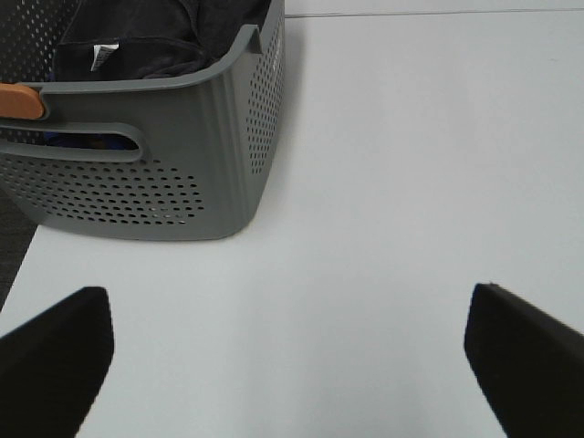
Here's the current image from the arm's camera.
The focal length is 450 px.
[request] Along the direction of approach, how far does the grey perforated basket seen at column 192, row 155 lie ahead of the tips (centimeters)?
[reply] 21.8 centimeters
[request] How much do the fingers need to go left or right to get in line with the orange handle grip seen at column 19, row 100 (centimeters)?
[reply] left by 16.2 centimeters
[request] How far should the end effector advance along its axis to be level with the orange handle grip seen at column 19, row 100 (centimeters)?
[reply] 18.0 centimeters
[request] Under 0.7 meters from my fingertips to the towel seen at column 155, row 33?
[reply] yes
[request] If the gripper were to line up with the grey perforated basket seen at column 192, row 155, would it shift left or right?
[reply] left
